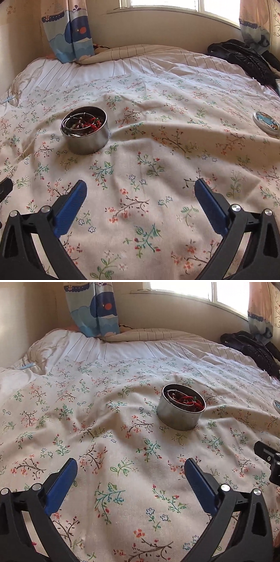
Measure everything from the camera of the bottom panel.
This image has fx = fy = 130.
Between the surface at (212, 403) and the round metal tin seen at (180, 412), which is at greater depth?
The surface at (212, 403), it's more distant.
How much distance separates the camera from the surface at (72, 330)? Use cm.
About 63.6 cm from the camera.
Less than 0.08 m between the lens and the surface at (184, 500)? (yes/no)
No
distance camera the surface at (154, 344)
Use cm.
69.5 cm.
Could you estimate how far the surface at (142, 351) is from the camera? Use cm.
62.1 cm, roughly.
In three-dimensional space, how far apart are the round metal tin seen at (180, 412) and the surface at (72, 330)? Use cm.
Approximately 86.8 cm.
